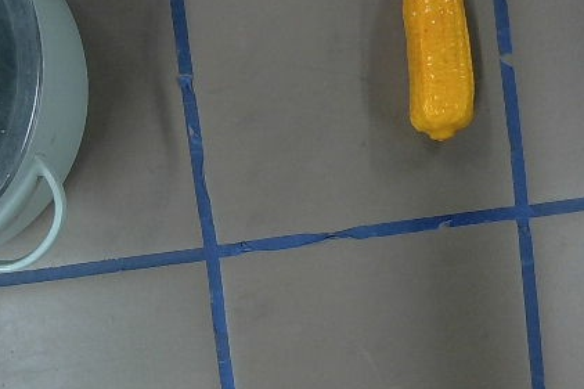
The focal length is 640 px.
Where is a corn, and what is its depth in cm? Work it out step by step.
Position in the image: (439, 50)
Opposite edges: (408, 42), (468, 38)
Apparent size = √((468 - 408)² + (42 - 38)²) = 60 px
Real size ≈ 4.0 cm
Depth = focal length × real size / apparent size = 640 × 4.0 / 60 = 42.7 cm
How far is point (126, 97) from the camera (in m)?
0.479
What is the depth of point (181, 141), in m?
0.481
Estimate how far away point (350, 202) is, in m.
0.484
